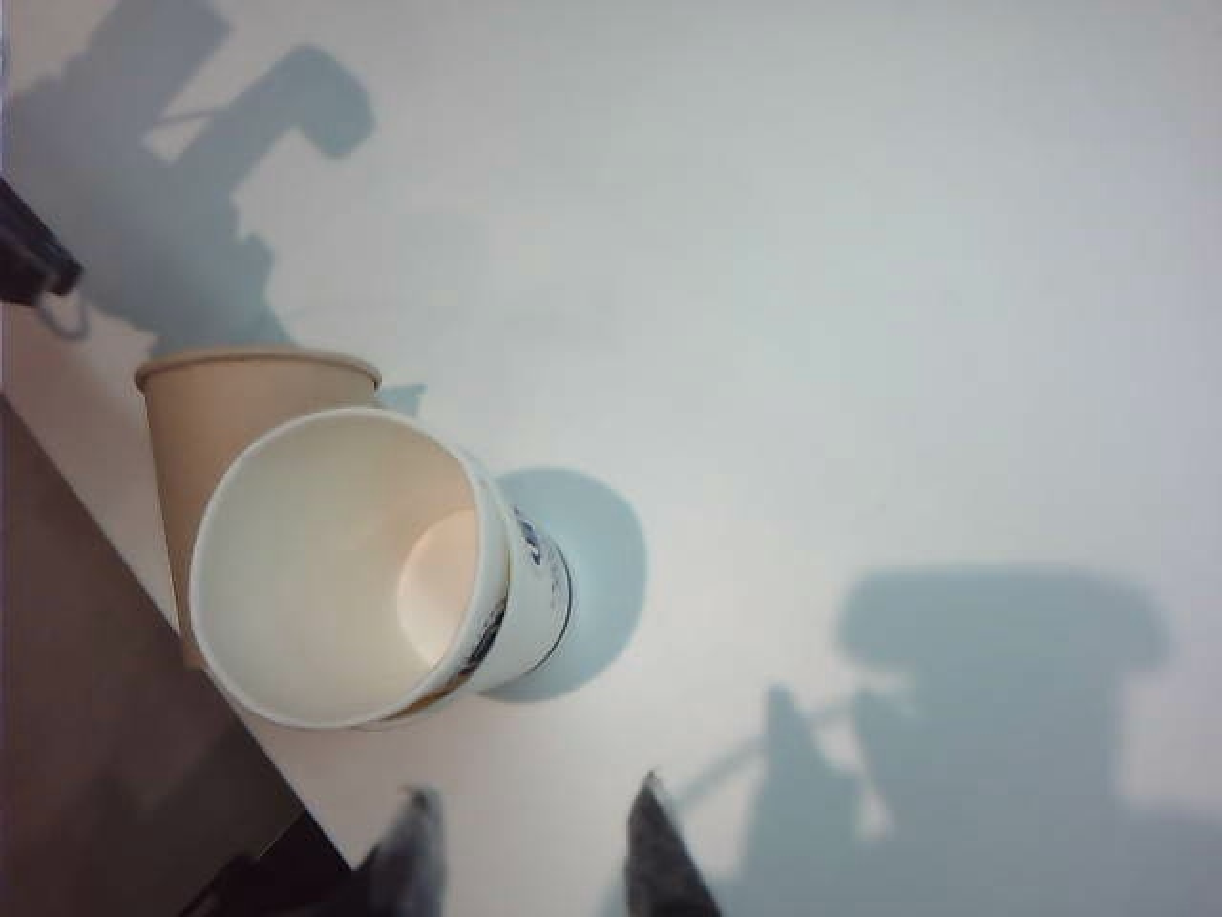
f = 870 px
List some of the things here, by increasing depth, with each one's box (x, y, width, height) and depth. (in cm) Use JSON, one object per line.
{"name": "white paper cup", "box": [189, 407, 380, 321], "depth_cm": 22.6}
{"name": "brown paper cup", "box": [136, 346, 244, 321], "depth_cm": 26.2}

